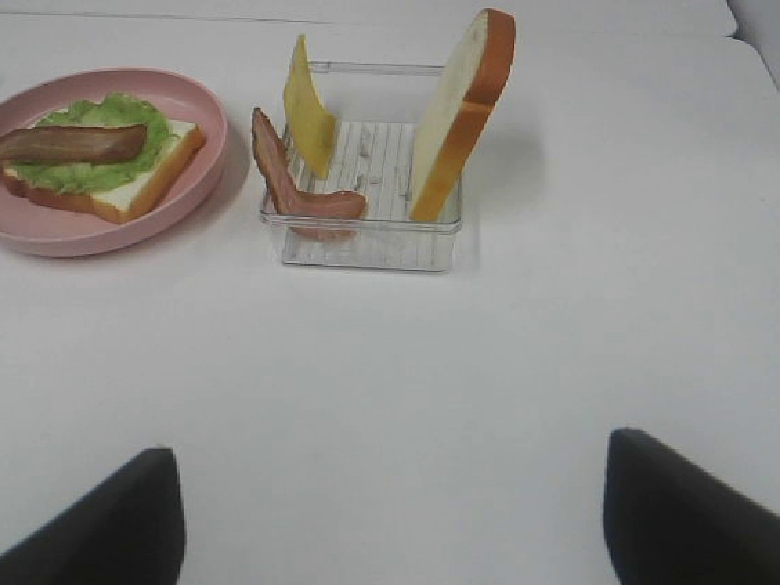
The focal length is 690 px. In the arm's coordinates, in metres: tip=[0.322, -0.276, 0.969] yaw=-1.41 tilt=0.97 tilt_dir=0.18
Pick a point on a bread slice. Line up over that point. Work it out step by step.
Bread slice: at (463, 111)
Where the gripper would land: below the image
Offset right in the image ≈ 0.052 m
Offset up in the image ≈ 0.303 m
Image right, in the arm's axes = (cos(yaw), sin(yaw)) = (cos(-1.41), sin(-1.41)) = (0.160, -0.987)
Image up, in the arm's axes = (-sin(yaw), cos(yaw)) = (0.987, 0.160)
Move = offset right × image right + offset up × image up = 0.052 × (0.160, -0.987) + 0.303 × (0.987, 0.160) = (0.307, -0.003) m
New position = tip + move = (0.322, -0.276) + (0.307, -0.003) = (0.629, -0.279) m
Length of the move = √(0.307² + (-0.003)²) = 0.307 m
Lined up before moving (within 0.02 m)? 0.307 ≥ 0.02, so no
